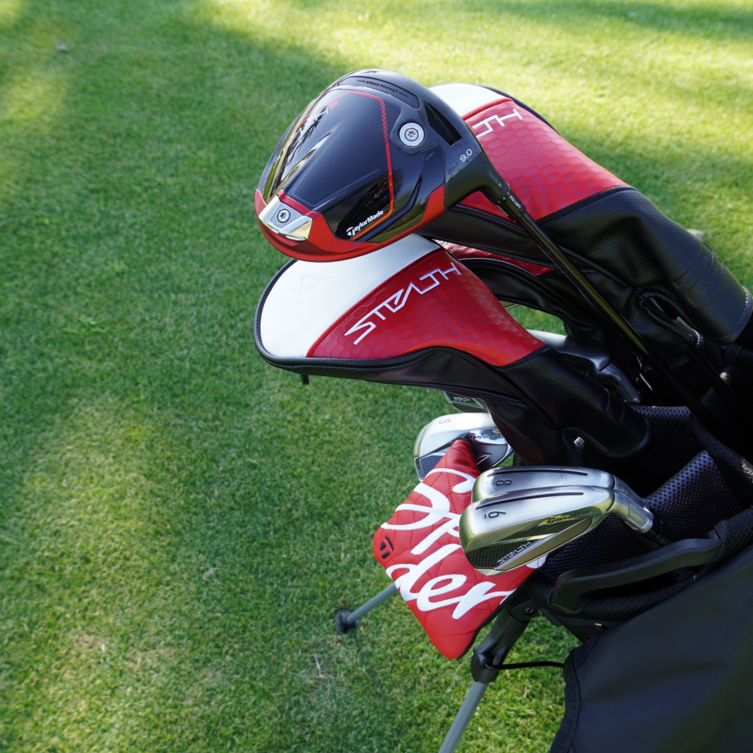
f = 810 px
how wide the red putter headcover at (441, 556) is? Tell me briefly.
=> About 113 millimeters.
how wide the driver clubhead at (368, 168) is? Tell me briefly.
=> About 98 millimeters.
Need the farther of the red and white headcover at (387, 309) and the red putter headcover at (441, 556) from the camera. Answer in a sentence.
=> That would be the red putter headcover.
Estimate the camera's range to the driver clubhead at (368, 168). Tell me briefly.
=> Depth: 337 millimeters.
